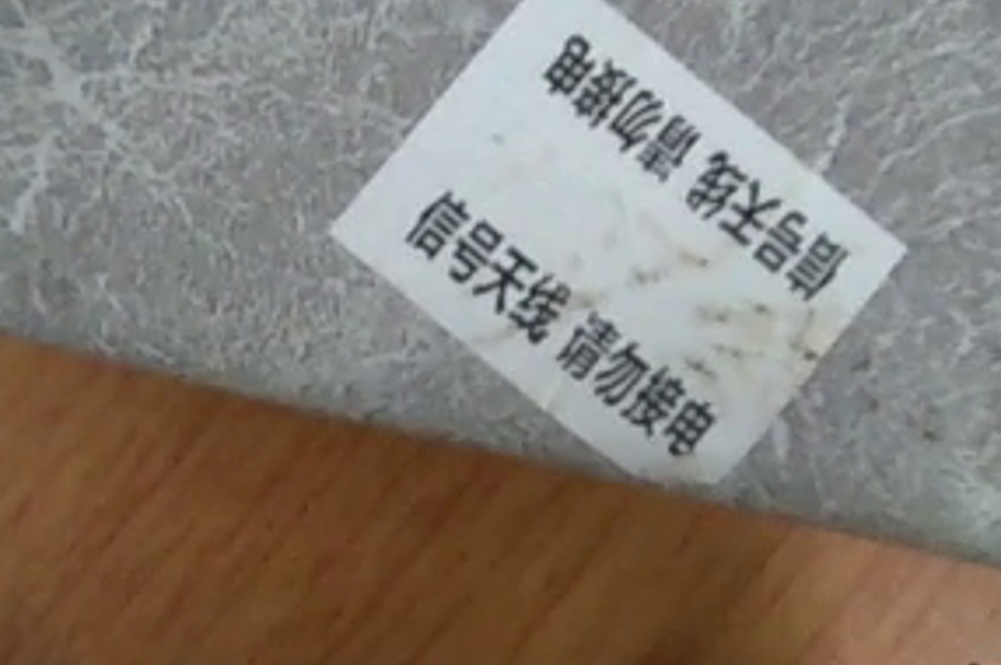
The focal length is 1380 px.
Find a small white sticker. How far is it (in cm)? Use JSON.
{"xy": [589, 215], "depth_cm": 7.7}
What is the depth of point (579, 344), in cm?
7.6
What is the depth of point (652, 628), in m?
0.11
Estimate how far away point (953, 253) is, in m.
0.08
